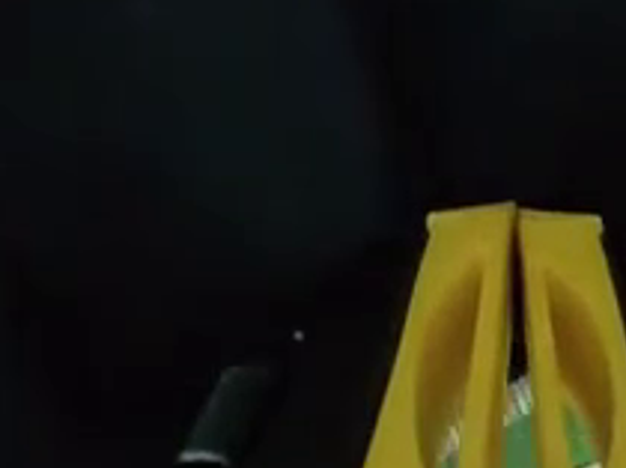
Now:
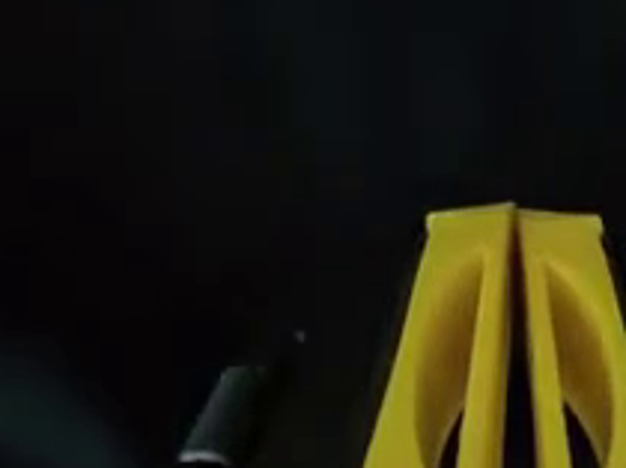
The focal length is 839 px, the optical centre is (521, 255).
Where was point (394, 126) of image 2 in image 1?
out of view
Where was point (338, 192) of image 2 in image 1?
[159, 88]
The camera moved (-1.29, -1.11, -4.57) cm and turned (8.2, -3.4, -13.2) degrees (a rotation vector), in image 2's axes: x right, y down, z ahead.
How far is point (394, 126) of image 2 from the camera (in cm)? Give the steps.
Same point in image 1: out of view, so can't triangulate
Estimated depth ~ 25.1 cm
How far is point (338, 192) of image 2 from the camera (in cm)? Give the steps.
Same point in image 1: (159, 88)
Lens distortion: too large to triangulate
Estimated depth ~ 24.1 cm
